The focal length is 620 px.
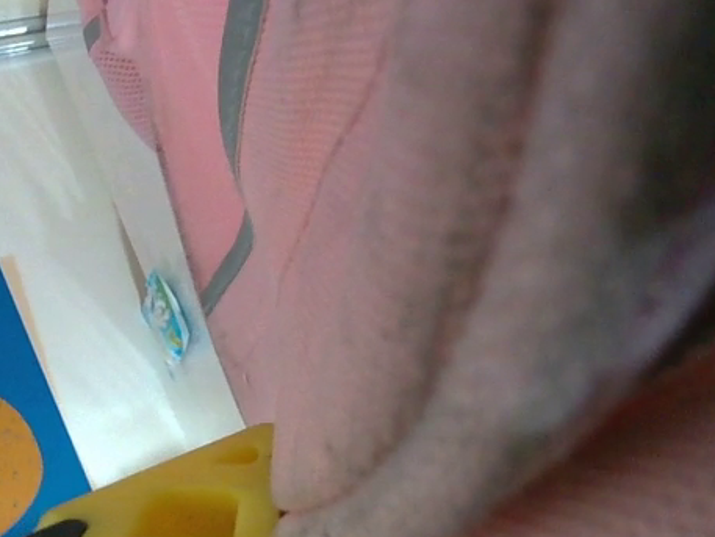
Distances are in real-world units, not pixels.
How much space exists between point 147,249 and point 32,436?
23.4 cm

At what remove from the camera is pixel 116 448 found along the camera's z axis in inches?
26.39

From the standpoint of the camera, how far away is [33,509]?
0.621 meters

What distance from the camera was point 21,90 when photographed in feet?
2.240

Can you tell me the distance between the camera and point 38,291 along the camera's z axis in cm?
65.8

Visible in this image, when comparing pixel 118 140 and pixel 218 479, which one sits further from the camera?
pixel 118 140

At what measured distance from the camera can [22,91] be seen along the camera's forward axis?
2.242ft

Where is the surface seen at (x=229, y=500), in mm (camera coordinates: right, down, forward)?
(-15, 27, 72)

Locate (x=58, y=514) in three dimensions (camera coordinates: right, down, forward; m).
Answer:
(-0.032, 0.027, 0.066)

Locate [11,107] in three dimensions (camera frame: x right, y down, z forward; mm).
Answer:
(-399, -186, 675)

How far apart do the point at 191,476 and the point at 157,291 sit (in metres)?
0.535

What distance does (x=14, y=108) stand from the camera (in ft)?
2.218

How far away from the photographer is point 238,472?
0.076 metres

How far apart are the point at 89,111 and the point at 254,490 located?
0.632 metres

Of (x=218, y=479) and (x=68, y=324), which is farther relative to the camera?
(x=68, y=324)

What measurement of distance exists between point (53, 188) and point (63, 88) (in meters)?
0.125

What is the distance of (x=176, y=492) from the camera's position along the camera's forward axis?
0.072 metres

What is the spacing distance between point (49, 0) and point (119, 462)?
49.7 centimetres

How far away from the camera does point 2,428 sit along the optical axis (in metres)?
0.619
